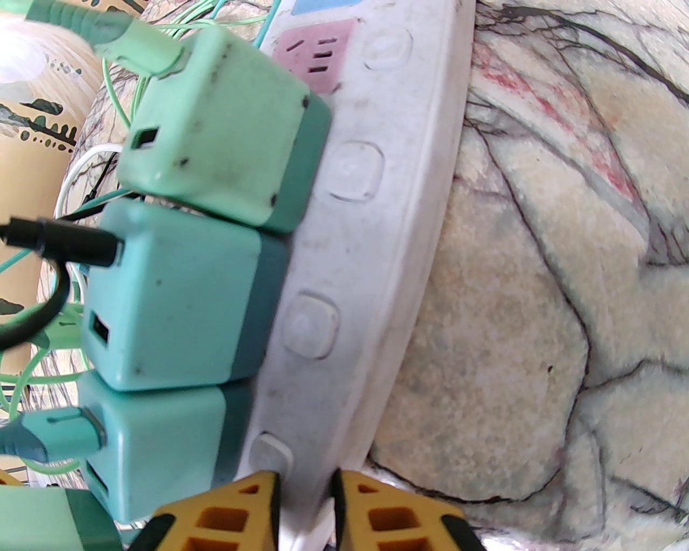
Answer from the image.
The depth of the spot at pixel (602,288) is 0.08 metres.
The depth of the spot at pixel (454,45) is 0.08 metres.
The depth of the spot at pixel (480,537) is 0.08 metres.
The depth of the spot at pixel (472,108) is 0.10 metres.
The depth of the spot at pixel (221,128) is 0.07 metres.
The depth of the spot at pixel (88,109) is 0.39 metres.
